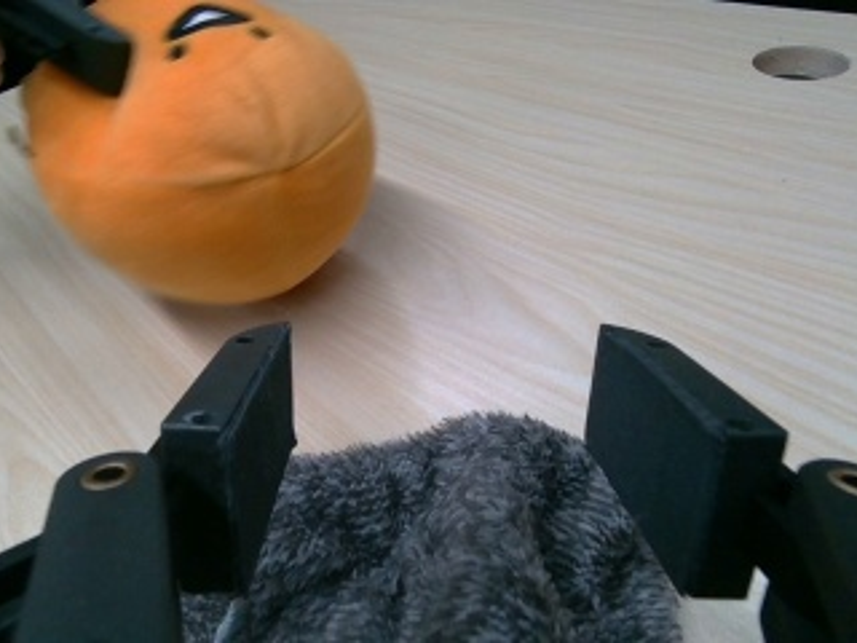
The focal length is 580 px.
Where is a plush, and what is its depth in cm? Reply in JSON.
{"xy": [207, 172], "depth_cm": 18.8}
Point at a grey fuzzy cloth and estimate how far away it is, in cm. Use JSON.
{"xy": [453, 534], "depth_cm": 12.7}
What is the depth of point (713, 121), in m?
0.313
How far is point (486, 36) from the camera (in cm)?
44.9
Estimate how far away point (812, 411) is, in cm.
18.4
